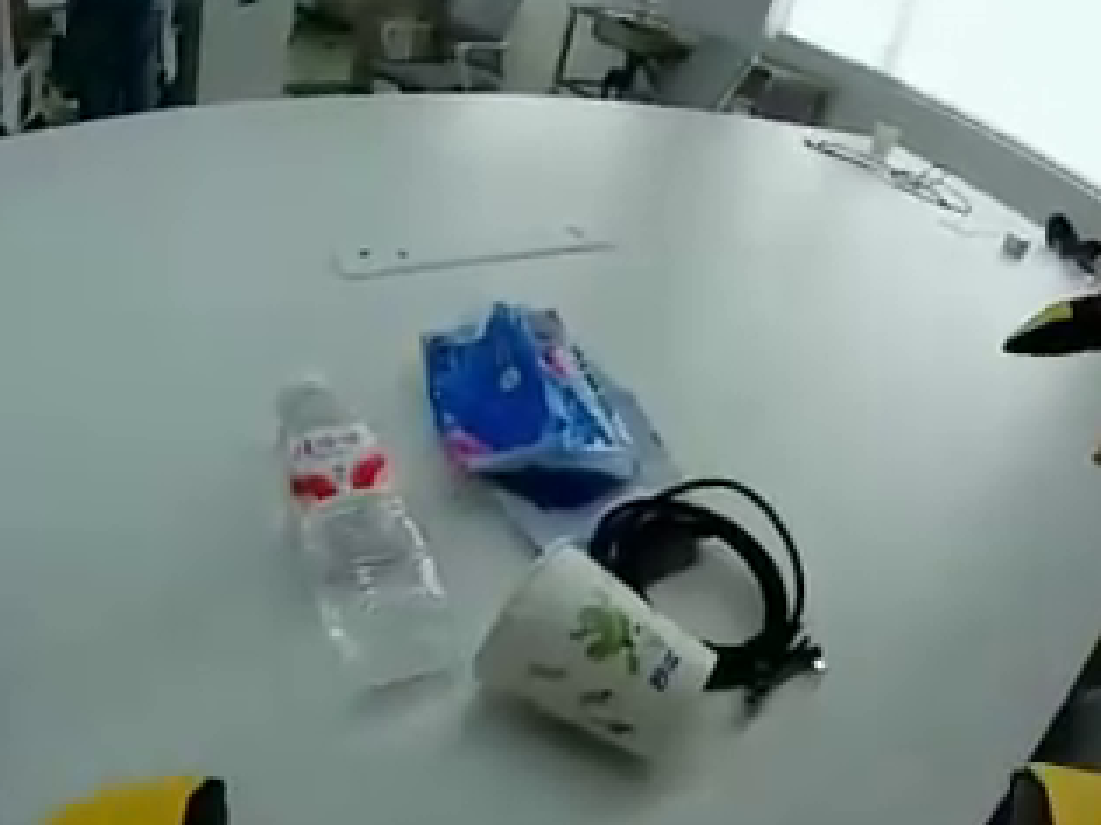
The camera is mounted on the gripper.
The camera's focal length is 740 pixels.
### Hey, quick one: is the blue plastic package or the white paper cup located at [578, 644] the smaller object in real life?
the white paper cup

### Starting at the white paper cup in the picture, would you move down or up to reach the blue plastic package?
up

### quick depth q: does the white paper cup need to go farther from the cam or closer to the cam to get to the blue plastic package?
farther

